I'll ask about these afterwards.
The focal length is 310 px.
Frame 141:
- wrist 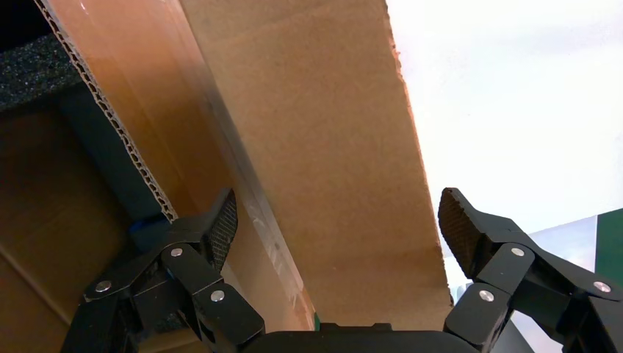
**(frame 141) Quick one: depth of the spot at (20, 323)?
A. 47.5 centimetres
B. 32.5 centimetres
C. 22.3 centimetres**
B

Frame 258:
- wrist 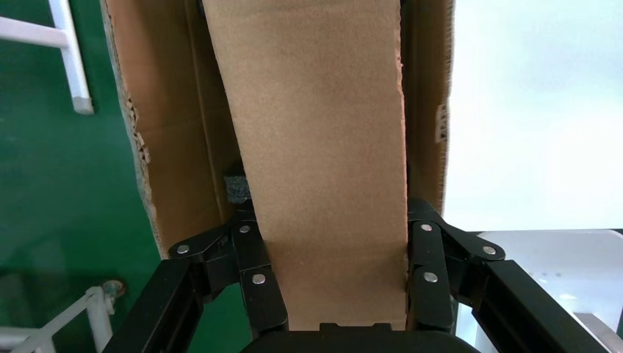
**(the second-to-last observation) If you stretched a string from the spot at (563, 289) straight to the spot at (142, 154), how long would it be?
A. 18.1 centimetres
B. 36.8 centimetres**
A

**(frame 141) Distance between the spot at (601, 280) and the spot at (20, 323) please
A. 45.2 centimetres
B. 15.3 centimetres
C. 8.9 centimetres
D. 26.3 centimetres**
A

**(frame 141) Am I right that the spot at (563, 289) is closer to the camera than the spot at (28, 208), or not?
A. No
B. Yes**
B

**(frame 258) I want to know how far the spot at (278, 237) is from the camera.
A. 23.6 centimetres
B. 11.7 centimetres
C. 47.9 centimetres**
B

